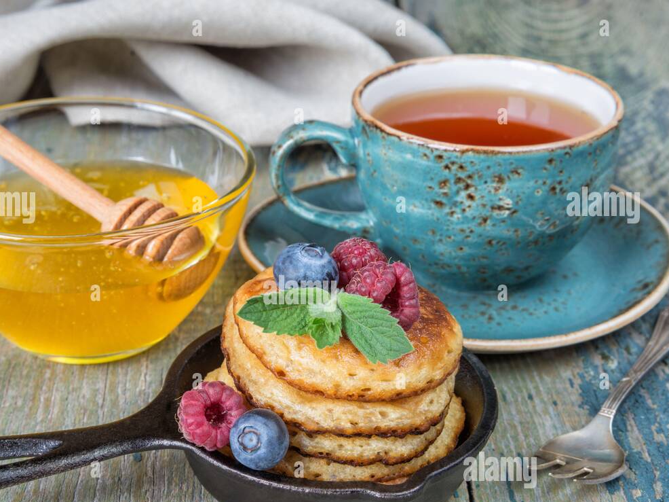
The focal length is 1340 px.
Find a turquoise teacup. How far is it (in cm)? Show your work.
Pixel: (466, 182)
Edge pixels: (273, 182), (614, 166)
Apparent span = √((614 − 273)² + (182 − 166)²) = 341 px
True span ≈ 12.0 cm
Distance = focal length × true span ÷ apparent span = 1340 × 12.0 ÷ 341 = 47.2 cm
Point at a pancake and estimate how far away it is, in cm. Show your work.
Pixel: (351, 443)
Edge pixels: (205, 380), (414, 458)
Apparent span = √((414 − 205)² + (458 − 380)²) = 223 px
True span ≈ 6.4 cm
Distance = focal length × true span ÷ apparent span = 1340 × 6.4 ÷ 223 = 38.5 cm
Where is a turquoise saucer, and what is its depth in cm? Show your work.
Pixel: (532, 305)
Edge pixels: (239, 238), (662, 294)
Apparent span = √((662 − 239)² + (294 − 238)²) = 427 px
True span ≈ 15.6 cm
Distance = focal length × true span ÷ apparent span = 1340 × 15.6 ÷ 427 = 49.0 cm
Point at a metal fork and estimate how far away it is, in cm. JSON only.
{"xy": [597, 435], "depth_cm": 43.2}
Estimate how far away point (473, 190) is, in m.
0.452
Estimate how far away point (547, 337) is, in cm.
45.1
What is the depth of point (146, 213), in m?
0.449
